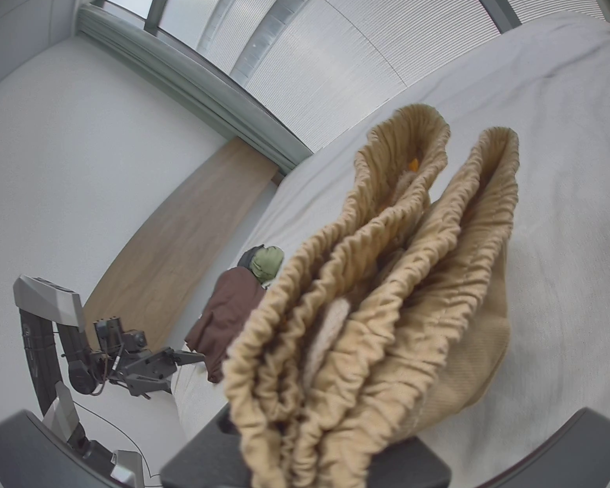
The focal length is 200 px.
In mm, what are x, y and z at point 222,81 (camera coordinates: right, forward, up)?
(-513, 1013, 1020)

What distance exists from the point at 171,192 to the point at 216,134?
0.589 meters

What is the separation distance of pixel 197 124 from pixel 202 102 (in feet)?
0.552

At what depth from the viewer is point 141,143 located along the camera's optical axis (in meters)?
0.933

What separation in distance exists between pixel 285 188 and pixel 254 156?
16.45 inches

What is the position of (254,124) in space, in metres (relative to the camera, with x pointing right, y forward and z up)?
(-0.323, 1.175, 0.770)

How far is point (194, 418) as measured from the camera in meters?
0.366

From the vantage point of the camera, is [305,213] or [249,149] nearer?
[305,213]

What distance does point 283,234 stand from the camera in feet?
2.216

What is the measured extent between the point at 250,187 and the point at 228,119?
0.498 m

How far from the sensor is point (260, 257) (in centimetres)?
57.0

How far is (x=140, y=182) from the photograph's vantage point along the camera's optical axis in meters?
0.892

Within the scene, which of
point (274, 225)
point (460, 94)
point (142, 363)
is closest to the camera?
point (142, 363)

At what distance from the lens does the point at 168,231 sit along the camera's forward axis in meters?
0.884

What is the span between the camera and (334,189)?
1.894ft

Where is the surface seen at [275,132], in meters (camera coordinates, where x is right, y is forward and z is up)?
(-0.189, 1.213, 0.719)

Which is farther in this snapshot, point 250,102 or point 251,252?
point 250,102

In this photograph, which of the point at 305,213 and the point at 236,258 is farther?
the point at 236,258

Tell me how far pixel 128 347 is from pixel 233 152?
1.291 meters

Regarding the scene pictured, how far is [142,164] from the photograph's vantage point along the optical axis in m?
0.919

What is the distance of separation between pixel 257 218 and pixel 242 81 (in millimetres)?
936

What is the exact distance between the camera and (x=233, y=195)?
3.806ft

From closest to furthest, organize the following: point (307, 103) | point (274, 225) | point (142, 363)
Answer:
point (142, 363)
point (274, 225)
point (307, 103)
